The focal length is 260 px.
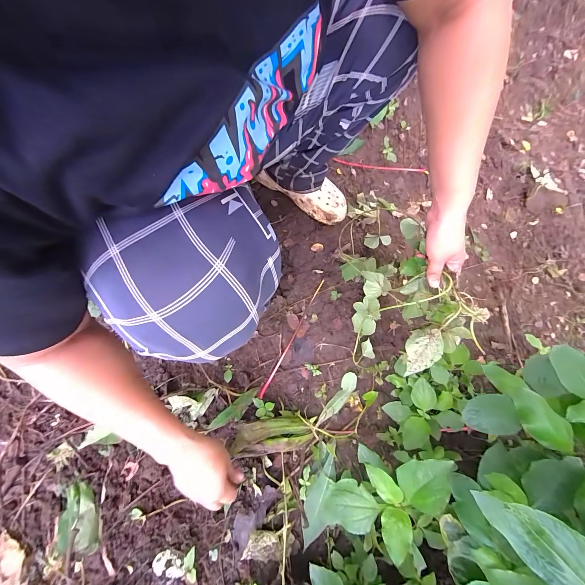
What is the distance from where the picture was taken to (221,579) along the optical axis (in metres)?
0.449

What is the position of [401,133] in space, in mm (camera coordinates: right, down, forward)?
(377, -548, 911)

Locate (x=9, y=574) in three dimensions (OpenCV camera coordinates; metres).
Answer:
(-0.232, 0.231, 0.216)

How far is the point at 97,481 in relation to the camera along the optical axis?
19.20 inches

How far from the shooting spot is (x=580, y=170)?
3.764 ft

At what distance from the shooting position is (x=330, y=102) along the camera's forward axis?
14.93 inches

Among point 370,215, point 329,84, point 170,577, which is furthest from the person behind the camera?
point 370,215

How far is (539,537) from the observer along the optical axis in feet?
0.647

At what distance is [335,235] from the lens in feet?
2.171

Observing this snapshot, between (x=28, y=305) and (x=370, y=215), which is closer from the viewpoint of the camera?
(x=28, y=305)

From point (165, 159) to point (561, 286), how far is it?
3.976 ft

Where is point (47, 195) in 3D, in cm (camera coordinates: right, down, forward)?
(-13.4, -5.4, 14.5)

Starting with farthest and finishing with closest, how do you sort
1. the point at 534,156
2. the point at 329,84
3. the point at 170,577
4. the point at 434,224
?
the point at 534,156 > the point at 170,577 > the point at 434,224 > the point at 329,84

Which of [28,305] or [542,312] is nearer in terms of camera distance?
[28,305]

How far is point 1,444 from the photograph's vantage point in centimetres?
50.9

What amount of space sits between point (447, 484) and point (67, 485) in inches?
24.81

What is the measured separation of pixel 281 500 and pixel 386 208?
77.9 cm

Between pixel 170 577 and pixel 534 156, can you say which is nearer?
pixel 170 577

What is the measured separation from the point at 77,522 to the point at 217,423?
0.271 meters

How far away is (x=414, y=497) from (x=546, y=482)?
139 millimetres

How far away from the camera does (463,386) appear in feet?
1.705

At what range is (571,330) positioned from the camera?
80.2 cm

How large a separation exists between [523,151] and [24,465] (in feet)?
6.021
